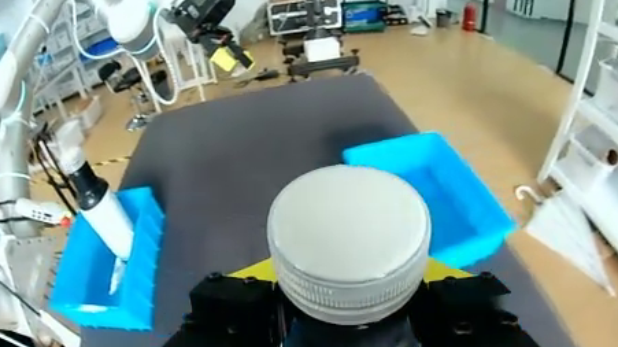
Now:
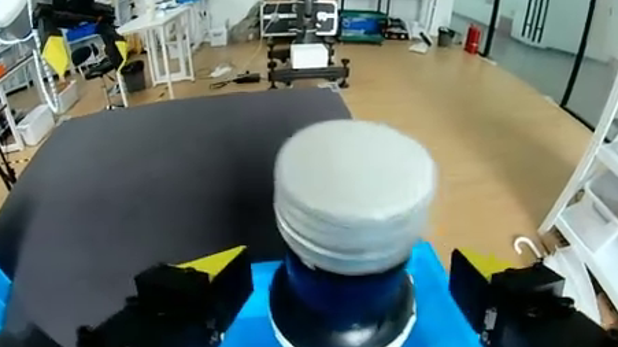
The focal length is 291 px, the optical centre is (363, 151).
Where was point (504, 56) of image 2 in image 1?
[501, 30]
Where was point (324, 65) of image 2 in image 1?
[336, 56]
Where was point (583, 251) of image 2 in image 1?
[575, 193]
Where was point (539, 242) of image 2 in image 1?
[537, 189]
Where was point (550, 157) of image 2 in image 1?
[545, 118]
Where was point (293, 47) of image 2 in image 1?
[307, 43]
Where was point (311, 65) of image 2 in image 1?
[325, 57]
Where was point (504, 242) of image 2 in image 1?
[508, 191]
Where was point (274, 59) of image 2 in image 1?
[289, 55]
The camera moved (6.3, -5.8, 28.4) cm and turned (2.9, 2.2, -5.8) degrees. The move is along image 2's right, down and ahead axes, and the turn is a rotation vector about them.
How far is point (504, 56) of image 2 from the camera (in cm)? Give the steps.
Same point in image 1: (501, 30)
Lens distortion: too large to triangulate
Depth: about 350.8 cm
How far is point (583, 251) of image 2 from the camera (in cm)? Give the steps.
Same point in image 1: (575, 193)
Lens distortion: too large to triangulate
Depth: about 95.4 cm
